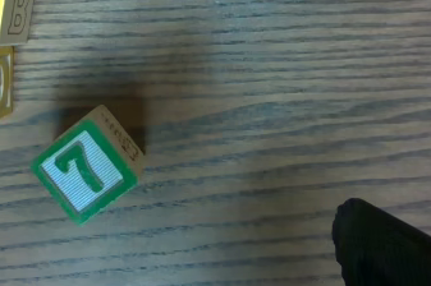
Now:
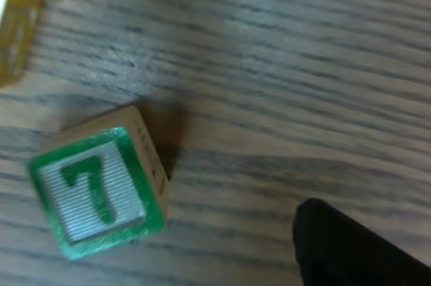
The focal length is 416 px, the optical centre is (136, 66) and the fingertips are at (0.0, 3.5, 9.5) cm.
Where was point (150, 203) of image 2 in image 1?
[123, 168]
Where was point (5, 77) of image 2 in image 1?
[1, 110]
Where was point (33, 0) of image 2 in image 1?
[6, 48]
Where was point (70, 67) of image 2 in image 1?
[48, 89]
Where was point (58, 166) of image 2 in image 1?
[52, 160]
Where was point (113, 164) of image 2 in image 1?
[90, 147]
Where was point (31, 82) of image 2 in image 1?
[22, 109]
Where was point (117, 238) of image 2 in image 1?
[107, 200]
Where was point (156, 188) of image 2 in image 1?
[127, 157]
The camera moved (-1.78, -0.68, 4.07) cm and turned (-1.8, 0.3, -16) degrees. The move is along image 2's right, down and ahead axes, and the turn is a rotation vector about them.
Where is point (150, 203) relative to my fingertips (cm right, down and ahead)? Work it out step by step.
Same point in image 1: (123, 168)
Lens distortion: small
Without the rotation = (123, 168) rotated by (1.8, -0.3, 16) degrees = (95, 147)
Shift in y = 147 - 203 = -56 px
Pixels from centre = 147 - 66 = 81 px
Depth = (focal length · move down - pixels from centre · move ahead) / shift = (416 · (-0.68) - 81 · 4.07) / (-56) = (-282.88 - 329.67) / (-56) = -612.55 / (-56) = 10.9 cm
Right of the camera = (x - centre x) · depth / focal length = (150 - 136) · 10.9 / 416 = 0.4 cm
Down from the camera = (y - centre y) · depth / focal length = (203 - 66) · 10.9 / 416 = 3.6 cm
From the fingertips = (right, down, depth) - fingertips = (0.4, 3.6, 10.9) - (0.0, 3.5, 9.5) = (0.4, 0.1, 1.4) cm
Between the fingers? maybe
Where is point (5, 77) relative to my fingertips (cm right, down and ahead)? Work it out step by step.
Same point in image 1: (1, 110)
Lens distortion: small
Without the rotation = (1, 110) rotated by (1.8, -0.3, 16) degrees = (-6, 58)
Shift in y = 58 - 77 = -19 px
Pixels from centre = 58 - 66 = -8 px
Depth = (focal length · move down - pixels from centre · move ahead) / shift = (416 · (-0.68) - (-8) · 4.07) / (-19) = (-282.88 - (-32.56)) / (-19) = -250.32 / (-19) = 13.2 cm
Right of the camera = (x - centre x) · depth / focal length = (5 - 136) · 13.2 / 416 = -4.2 cm
Down from the camera = (y - centre y) · depth / focal length = (77 - 66) · 13.2 / 416 = 0.3 cm
From the fingertips = (right, down, depth) - fingertips = (-4.2, 0.3, 13.2) - (0.0, 3.5, 9.5) = (-4.2, -3.2, 3.7) cm
Between the fingers? no
